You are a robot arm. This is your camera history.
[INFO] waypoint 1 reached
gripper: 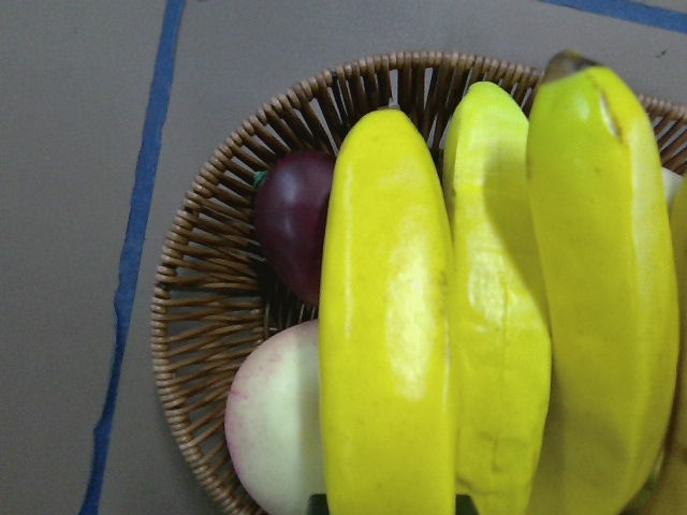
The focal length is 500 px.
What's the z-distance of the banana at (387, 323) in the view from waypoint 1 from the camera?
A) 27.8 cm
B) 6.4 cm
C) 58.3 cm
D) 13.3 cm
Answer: D)
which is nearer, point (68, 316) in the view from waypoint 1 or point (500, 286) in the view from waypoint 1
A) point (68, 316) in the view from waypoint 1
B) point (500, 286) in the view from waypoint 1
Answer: B)
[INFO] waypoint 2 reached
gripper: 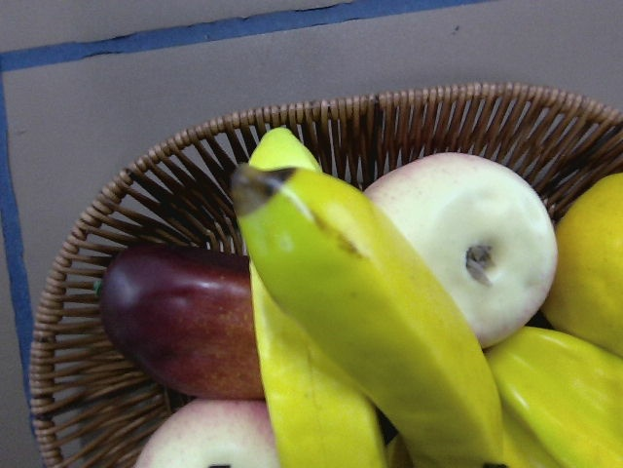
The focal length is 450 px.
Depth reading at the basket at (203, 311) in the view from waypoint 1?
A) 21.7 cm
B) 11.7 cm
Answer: A)
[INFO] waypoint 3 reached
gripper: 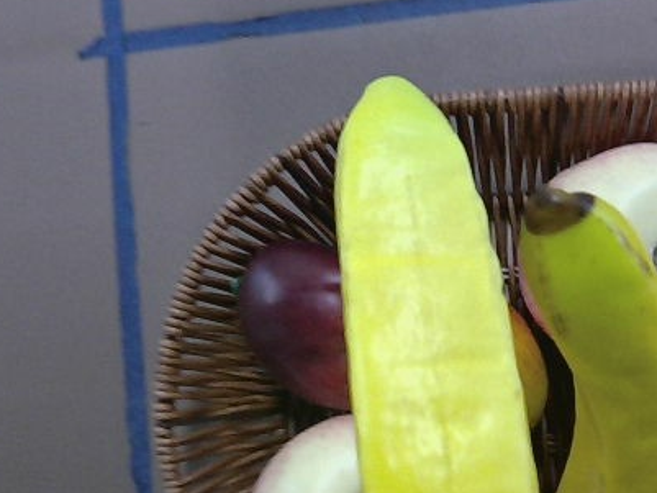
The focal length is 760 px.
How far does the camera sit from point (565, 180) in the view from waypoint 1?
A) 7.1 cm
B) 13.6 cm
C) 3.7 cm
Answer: B)
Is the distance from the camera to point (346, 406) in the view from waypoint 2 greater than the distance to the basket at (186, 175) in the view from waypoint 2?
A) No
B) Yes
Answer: A)
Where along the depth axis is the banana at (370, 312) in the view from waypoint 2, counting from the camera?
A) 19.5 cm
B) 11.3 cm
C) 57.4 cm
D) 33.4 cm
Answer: B)
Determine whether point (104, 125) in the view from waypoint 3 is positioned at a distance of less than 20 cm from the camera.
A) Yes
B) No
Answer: B)
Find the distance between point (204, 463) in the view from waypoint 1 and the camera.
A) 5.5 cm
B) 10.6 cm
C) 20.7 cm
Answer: C)
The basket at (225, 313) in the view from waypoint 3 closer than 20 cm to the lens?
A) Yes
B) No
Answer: B)
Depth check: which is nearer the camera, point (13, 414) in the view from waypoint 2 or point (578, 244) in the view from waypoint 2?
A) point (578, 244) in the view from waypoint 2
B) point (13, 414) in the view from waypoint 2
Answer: A)
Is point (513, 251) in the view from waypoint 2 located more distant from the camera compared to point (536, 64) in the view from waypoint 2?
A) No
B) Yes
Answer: A)
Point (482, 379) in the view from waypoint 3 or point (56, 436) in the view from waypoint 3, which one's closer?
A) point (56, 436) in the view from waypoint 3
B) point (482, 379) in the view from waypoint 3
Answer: B)
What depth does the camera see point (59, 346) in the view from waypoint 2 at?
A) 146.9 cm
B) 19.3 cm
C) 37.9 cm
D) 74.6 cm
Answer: B)
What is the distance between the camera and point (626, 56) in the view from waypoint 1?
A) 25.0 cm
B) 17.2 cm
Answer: A)
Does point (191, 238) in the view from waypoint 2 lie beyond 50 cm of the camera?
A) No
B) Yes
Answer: A)
